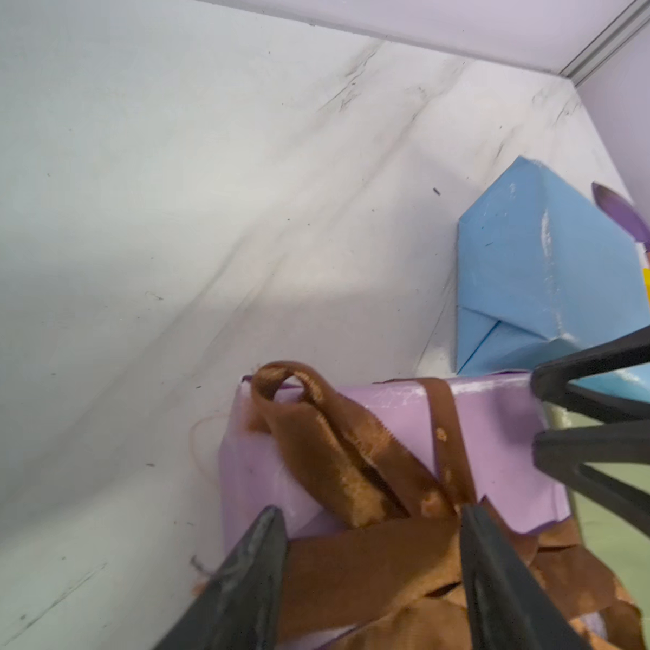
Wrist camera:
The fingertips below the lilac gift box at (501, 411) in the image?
Yes

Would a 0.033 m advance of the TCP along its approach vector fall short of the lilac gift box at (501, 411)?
Yes

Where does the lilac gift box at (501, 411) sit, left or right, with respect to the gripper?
right

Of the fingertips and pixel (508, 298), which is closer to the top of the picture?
Pixel (508, 298)

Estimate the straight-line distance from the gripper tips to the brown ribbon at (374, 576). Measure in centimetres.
1.5

